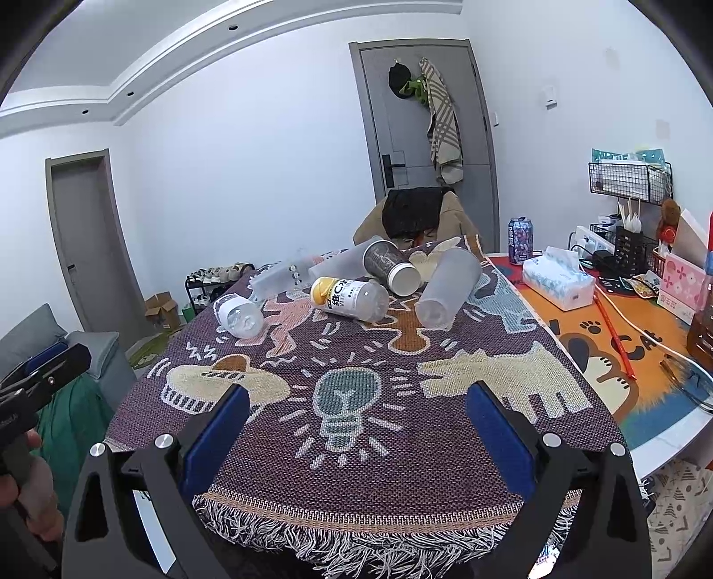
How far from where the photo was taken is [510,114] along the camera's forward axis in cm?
113.4

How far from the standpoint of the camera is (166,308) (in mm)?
2260

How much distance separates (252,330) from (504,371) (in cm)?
39.8

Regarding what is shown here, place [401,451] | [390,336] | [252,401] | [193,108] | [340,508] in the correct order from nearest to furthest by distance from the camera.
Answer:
[340,508] → [401,451] → [252,401] → [390,336] → [193,108]

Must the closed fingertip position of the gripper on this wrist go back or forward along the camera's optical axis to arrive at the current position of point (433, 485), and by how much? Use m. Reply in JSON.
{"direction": "forward", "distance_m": 0.056}

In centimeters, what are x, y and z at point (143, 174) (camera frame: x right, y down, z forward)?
(-201.8, -123.9, 179.2)

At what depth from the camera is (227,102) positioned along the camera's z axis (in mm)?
1536

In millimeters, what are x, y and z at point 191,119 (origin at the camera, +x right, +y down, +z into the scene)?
(-1380, -1558, 1584)

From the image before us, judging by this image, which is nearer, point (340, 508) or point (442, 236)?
point (340, 508)

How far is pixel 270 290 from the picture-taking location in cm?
62.3

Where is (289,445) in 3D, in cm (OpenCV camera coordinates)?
(-6.8, 14.3, 24.8)

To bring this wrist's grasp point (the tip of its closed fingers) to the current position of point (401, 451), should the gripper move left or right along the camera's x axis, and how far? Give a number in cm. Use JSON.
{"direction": "right", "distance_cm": 4.1}

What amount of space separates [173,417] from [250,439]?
0.458ft

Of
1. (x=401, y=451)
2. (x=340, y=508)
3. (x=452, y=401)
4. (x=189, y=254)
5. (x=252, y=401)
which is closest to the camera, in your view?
(x=340, y=508)

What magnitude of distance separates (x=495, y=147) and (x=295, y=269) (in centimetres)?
177.1

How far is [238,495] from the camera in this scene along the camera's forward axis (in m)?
0.191

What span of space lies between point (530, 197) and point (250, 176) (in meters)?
1.919

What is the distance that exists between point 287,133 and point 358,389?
196.8 centimetres

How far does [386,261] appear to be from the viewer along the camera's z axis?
52.7 centimetres

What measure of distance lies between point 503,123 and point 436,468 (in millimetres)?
1893

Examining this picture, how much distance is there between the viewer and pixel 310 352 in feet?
1.308

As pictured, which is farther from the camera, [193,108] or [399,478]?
[193,108]

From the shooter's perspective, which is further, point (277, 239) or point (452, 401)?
point (277, 239)

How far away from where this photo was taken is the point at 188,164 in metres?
1.768

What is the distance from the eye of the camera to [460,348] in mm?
347

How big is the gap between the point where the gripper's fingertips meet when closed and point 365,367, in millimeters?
221

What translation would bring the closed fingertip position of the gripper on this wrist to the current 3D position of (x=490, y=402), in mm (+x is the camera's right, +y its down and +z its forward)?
(51, 1, -37)
